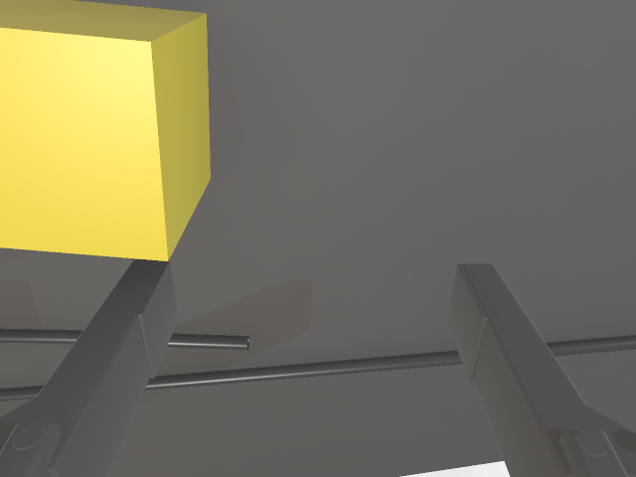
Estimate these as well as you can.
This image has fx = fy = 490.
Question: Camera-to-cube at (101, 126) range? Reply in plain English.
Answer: It's 9.4 cm away.

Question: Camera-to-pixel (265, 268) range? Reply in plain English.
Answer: Roughly 16.5 cm.

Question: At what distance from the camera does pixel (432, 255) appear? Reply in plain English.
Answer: Close to 16.2 cm.

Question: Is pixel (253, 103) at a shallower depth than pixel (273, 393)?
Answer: yes

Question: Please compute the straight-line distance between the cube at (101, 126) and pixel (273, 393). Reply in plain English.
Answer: It's about 13.3 cm.

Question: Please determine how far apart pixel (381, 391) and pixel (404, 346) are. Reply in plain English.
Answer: 2.5 cm or so.

